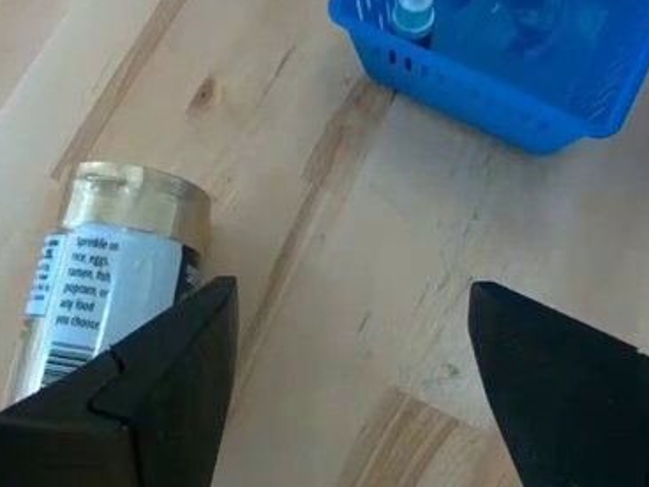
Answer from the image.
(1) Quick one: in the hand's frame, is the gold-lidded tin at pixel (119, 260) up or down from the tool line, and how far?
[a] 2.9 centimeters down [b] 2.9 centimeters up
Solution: [a] 2.9 centimeters down
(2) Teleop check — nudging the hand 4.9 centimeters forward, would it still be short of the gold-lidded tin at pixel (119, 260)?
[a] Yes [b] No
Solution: [a] Yes
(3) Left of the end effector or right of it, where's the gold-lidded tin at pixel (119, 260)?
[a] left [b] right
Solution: [a] left
